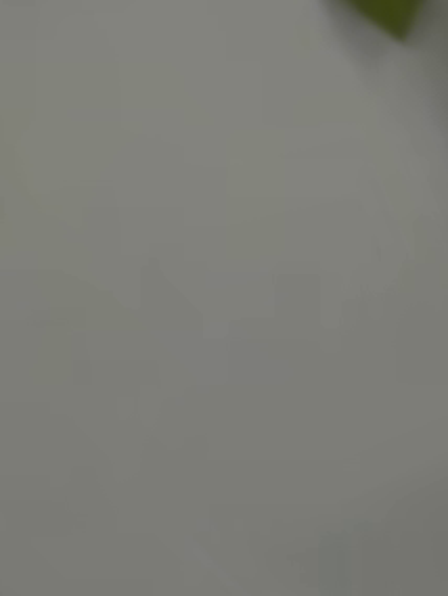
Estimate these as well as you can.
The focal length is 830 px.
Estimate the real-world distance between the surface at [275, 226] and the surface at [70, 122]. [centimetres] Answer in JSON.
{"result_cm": 6.8}

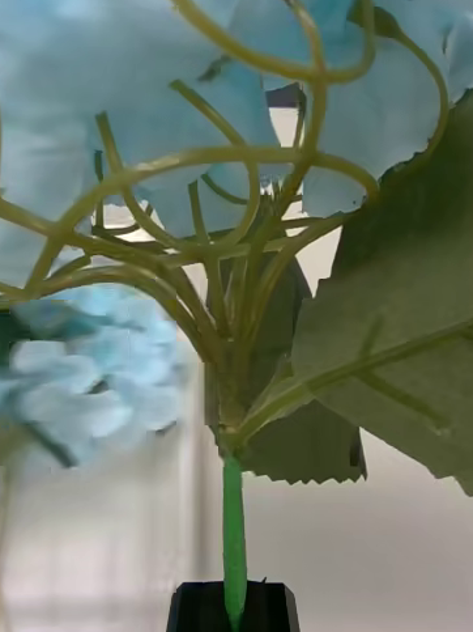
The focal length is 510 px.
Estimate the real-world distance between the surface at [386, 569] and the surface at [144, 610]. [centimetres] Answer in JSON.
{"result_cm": 21.8}

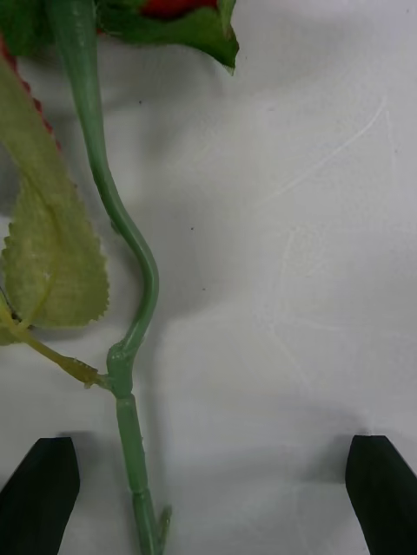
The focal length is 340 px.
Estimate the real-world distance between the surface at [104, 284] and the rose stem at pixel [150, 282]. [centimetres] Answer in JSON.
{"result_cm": 2.4}

